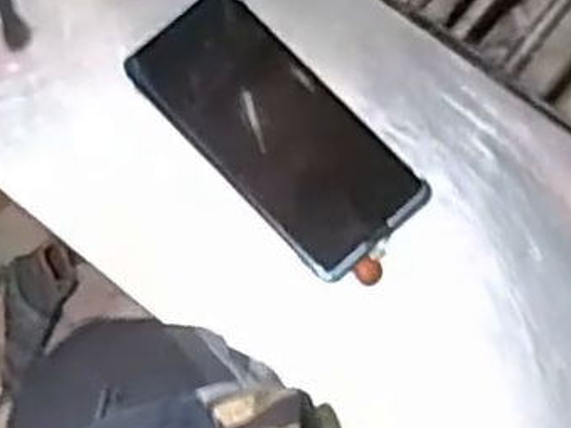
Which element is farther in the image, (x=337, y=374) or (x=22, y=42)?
(x=22, y=42)

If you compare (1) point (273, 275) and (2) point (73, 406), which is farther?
(1) point (273, 275)

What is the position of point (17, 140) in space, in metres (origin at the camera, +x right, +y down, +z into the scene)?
(-0.140, -0.038, 0.556)

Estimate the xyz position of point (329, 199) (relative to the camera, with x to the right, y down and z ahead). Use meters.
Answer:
(0.022, -0.007, 0.522)

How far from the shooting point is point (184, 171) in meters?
0.539

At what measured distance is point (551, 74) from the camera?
699mm

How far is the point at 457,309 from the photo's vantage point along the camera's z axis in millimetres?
515

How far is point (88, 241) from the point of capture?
0.541 m

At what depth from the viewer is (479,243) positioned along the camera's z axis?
0.524 m

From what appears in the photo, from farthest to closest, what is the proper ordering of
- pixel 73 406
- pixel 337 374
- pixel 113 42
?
pixel 113 42 > pixel 337 374 > pixel 73 406

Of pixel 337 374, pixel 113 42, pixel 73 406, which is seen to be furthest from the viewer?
pixel 113 42

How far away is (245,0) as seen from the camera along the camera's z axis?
0.570m

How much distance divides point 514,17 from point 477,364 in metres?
0.291

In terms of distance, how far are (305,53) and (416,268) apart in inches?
5.16

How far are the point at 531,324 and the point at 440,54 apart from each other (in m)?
0.153

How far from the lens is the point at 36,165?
1.804 feet

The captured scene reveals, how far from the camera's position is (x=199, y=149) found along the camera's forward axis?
53.8cm

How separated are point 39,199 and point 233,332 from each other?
0.122m

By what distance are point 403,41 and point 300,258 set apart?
0.134m

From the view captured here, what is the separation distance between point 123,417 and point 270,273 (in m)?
0.124

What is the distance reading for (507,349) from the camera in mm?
510

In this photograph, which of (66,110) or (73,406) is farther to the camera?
(66,110)

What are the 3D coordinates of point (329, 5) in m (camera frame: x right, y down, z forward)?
(0.024, -0.113, 0.570)
